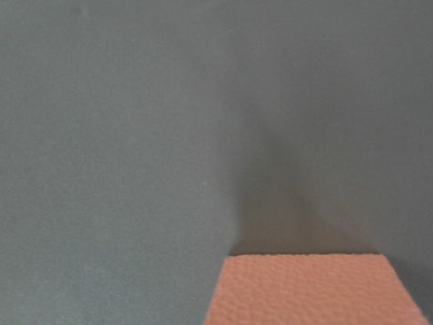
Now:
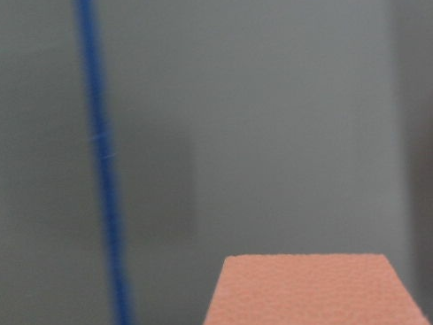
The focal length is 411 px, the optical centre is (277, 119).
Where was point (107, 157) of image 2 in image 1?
out of view
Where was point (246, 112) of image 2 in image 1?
out of view
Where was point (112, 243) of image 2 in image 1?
out of view
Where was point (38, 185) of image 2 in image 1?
out of view
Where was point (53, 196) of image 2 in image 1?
out of view
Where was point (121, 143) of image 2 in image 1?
out of view
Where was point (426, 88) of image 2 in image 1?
out of view
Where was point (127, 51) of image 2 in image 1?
out of view
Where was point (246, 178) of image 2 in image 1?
out of view
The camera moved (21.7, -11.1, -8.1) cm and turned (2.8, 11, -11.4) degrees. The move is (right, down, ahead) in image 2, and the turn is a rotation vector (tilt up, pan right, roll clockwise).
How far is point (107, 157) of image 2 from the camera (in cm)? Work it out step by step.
In image 1: out of view, so can't triangulate
Depth by eye ~ 25.3 cm
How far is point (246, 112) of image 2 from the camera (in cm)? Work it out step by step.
In image 1: out of view, so can't triangulate
Depth by eye ~ 26.6 cm
